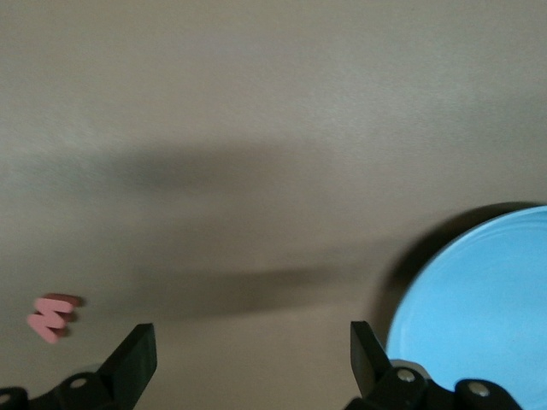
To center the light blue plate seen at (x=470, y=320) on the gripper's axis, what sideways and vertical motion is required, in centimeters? right 14.8 cm and down 2.8 cm
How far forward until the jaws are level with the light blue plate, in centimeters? 6.1 cm
